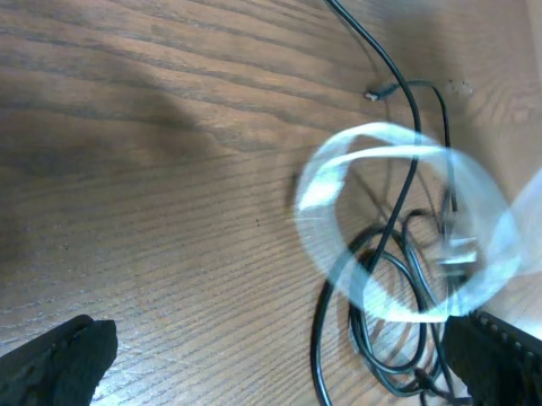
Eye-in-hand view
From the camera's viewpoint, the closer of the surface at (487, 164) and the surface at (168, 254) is the surface at (168, 254).
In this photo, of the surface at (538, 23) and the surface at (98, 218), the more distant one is the surface at (538, 23).
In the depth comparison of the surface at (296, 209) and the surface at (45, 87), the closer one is the surface at (45, 87).
